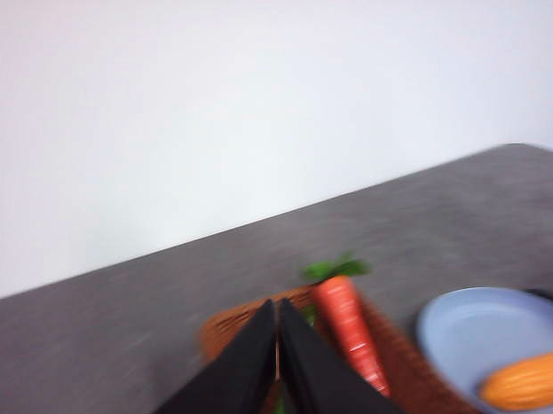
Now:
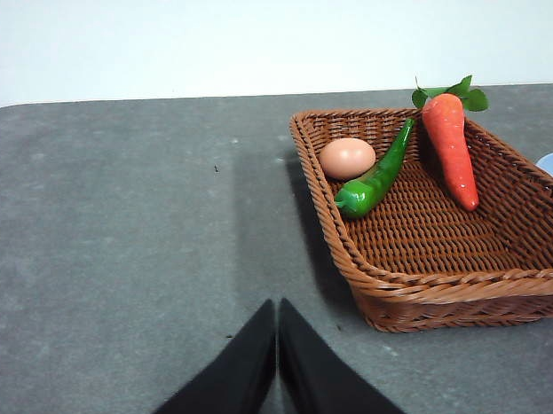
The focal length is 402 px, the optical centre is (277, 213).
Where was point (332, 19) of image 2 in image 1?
[213, 175]
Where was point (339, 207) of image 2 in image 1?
out of view
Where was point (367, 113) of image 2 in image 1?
[268, 303]
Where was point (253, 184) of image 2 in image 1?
hidden
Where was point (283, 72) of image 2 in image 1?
[176, 227]
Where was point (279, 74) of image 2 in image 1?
[172, 230]
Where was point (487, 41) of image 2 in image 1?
[351, 159]
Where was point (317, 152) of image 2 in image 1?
hidden
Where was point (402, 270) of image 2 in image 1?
out of view
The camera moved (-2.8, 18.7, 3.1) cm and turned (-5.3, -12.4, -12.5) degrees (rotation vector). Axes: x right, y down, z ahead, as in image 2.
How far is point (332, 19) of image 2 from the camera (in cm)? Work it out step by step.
In image 1: (213, 175)
Lens distortion: small
With the camera's turn undone = (213, 175) rotated by (5.3, 12.4, 12.5) degrees = (314, 134)
Parallax in y = 134 - 19 = 115 px
Pixels from centre = 134 - 213 = -79 px
Depth = (focal length * move down - pixels from centre * move ahead) / parallax = (402 * 18.7 - (-79) * 3.1) / 115 = (7517.4 - (-244.9)) / 115 = 7762.3 / 115 = 67.5 cm
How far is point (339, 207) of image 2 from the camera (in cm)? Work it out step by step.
In image 1: out of view, so can't triangulate
Estimated depth: about 33.6 cm
